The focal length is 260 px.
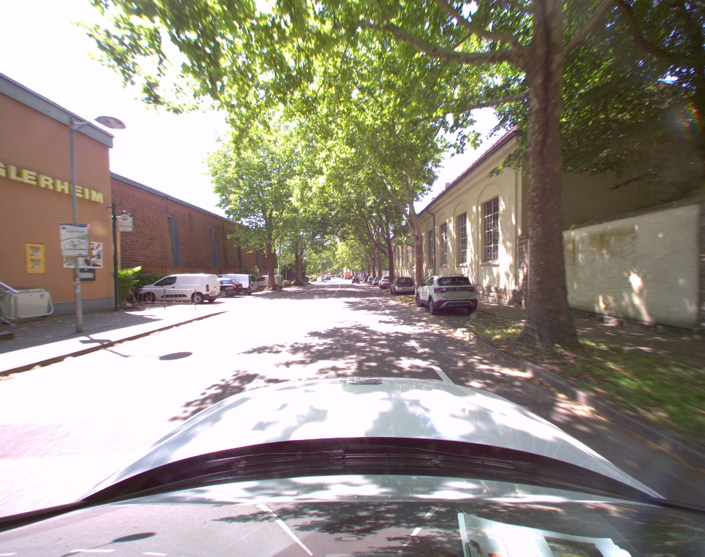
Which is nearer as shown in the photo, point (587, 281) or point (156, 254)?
point (587, 281)

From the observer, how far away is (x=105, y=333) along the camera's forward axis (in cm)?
736

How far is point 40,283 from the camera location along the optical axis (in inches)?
360

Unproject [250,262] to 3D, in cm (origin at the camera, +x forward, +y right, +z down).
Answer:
(3426, -1396, -182)

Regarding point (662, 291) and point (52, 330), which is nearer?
point (662, 291)

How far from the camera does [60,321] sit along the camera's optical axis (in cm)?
903

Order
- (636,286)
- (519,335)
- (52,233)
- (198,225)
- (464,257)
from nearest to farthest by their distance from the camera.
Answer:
(519,335), (636,286), (52,233), (464,257), (198,225)

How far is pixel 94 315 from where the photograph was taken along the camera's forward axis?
10.5m

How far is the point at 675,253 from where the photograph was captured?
5608mm

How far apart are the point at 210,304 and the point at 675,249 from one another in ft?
62.6

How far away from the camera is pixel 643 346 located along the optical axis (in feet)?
16.2

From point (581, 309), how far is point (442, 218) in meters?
14.0

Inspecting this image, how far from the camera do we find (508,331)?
6.54m

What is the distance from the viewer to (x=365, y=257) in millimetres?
64293

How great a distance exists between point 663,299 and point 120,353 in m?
12.0

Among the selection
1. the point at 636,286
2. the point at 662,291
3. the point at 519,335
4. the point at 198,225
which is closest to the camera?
the point at 519,335

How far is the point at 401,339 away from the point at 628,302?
5795mm

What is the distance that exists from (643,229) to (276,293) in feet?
83.0

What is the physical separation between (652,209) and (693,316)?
2.41m

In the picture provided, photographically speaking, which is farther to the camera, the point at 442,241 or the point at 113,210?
the point at 442,241

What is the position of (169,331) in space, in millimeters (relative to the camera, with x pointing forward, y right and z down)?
(8236, -5880, 1680)

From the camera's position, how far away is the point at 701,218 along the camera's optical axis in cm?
512

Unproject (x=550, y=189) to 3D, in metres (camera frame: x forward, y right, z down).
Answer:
(4.58, 3.36, -1.49)
